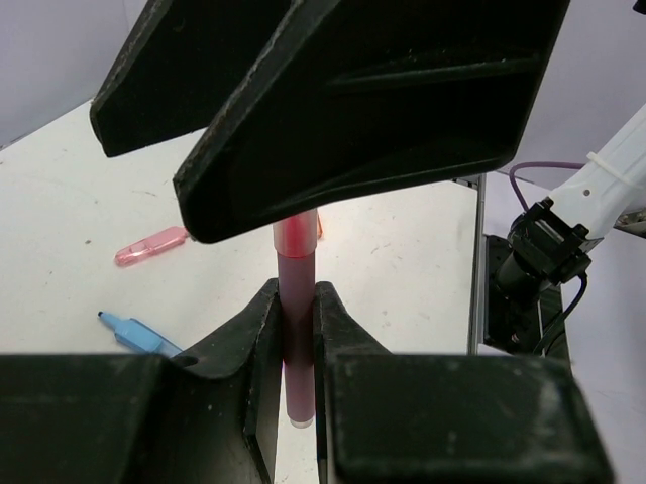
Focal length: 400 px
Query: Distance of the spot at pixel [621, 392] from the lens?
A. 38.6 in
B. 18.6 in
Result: B.
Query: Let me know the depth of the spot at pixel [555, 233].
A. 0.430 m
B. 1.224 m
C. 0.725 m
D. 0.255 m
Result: A.
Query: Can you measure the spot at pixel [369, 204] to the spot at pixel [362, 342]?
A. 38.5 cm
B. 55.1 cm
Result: B.
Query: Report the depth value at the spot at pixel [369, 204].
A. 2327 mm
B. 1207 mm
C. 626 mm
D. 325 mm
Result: C.
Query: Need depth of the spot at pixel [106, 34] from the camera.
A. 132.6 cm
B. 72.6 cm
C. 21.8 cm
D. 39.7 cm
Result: B.
